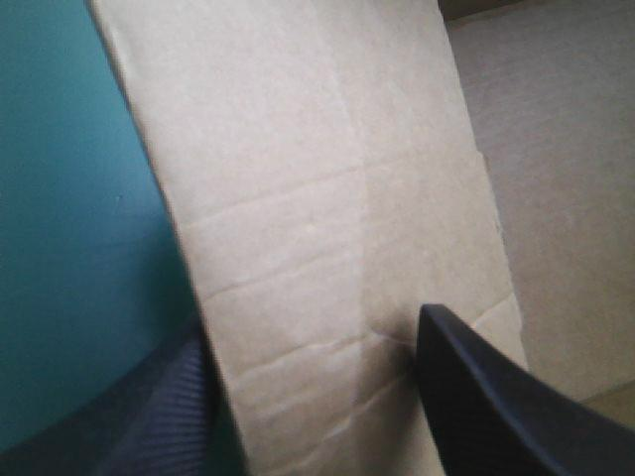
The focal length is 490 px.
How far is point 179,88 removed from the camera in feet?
0.32

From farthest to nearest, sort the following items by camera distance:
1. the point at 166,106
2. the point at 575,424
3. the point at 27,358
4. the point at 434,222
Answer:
the point at 27,358, the point at 434,222, the point at 166,106, the point at 575,424

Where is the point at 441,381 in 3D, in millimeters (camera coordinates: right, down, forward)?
(26, 34, 101)

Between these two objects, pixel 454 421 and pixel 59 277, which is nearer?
pixel 454 421

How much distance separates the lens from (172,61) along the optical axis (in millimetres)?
97

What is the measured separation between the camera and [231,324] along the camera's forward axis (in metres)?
0.10

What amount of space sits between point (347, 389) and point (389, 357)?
0.01 metres

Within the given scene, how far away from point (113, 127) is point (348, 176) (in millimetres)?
190

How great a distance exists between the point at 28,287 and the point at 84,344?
38 mm

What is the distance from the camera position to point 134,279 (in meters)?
0.24

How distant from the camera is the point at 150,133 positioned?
92 millimetres

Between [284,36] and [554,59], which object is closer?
[284,36]

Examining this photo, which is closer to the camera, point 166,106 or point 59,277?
point 166,106

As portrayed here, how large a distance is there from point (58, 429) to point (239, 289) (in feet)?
0.13

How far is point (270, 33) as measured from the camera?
4.46 inches

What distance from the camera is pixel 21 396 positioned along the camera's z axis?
21.7 cm

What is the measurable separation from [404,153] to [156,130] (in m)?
0.07

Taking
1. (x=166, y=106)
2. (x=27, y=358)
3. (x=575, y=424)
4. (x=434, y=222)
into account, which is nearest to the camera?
(x=575, y=424)

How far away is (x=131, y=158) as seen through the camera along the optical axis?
264mm

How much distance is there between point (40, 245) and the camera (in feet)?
0.78

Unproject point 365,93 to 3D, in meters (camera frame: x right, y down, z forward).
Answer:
(0.014, -0.033, 0.134)

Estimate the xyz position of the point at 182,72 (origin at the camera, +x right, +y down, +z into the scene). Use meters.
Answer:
(-0.026, -0.028, 0.098)
